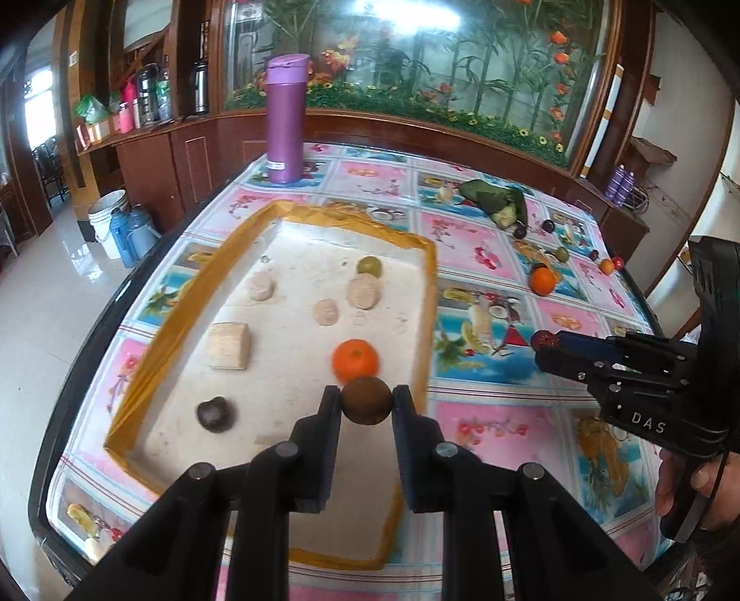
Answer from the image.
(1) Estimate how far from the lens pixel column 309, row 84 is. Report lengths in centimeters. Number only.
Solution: 100.6
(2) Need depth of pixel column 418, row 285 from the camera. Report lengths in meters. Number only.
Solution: 0.299
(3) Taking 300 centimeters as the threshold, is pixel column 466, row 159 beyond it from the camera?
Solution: no
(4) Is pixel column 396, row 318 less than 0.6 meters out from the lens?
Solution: yes
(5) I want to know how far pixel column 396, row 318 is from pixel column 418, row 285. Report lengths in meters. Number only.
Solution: 0.053
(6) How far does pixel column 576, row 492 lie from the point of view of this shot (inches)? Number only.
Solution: 6.3
